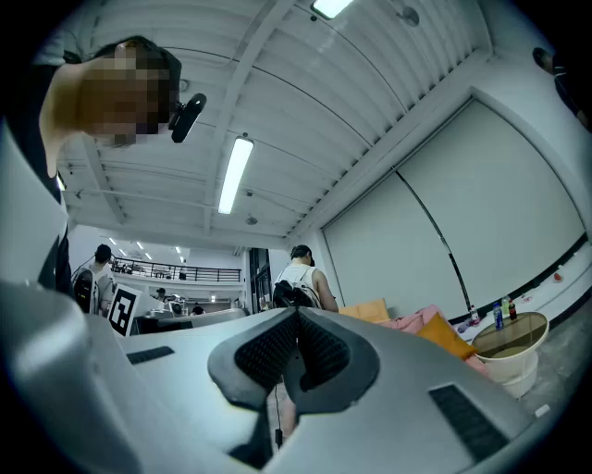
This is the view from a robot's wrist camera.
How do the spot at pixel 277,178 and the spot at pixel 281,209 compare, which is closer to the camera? The spot at pixel 277,178.
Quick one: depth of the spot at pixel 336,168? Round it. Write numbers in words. Two hundred seven centimetres.
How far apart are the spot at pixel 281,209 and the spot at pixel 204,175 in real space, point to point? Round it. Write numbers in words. One hundred fifty centimetres.
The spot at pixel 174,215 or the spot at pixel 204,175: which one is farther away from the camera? The spot at pixel 174,215.
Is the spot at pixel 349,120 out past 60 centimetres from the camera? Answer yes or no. Yes.
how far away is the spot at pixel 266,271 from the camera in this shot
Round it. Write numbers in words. Five hundred thirty-nine centimetres.
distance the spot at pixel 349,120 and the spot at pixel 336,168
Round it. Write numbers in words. Seventy-six centimetres.
